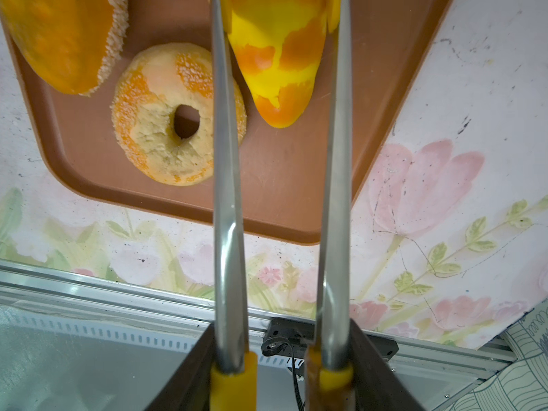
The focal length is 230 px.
- Is the camera closer to the striped loaf at (274, 53) than to the spot at pixel (241, 362)? Reply YES or NO.
= NO
- Could you check if the spot at pixel (44, 57) is closer to the camera than 20 centimeters? Reply YES or NO.
= YES
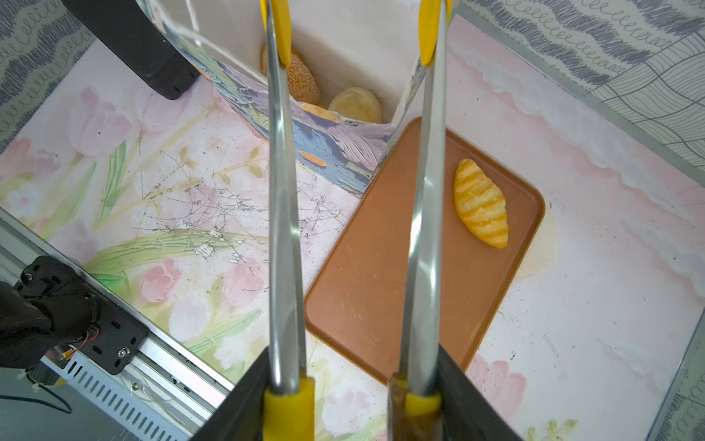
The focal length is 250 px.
- Is the camera closer to the grainy oval bun at (302, 75) than to the spot at pixel (248, 245)? Reply YES or NO.
= YES
- Could you check if the spot at pixel (315, 199) is closer to the camera than 22 centimeters? Reply YES or NO.
= NO
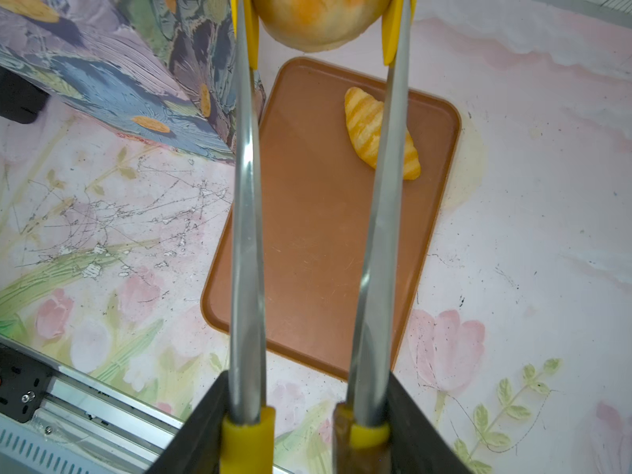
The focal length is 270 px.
- Is the camera closer to the spot at pixel (362, 163) than to the round bun at (320, 25)? Reply YES or NO.
= NO
- Could you check if the spot at pixel (508, 170) is closer to the camera than 80 centimeters? Reply YES or NO.
= YES
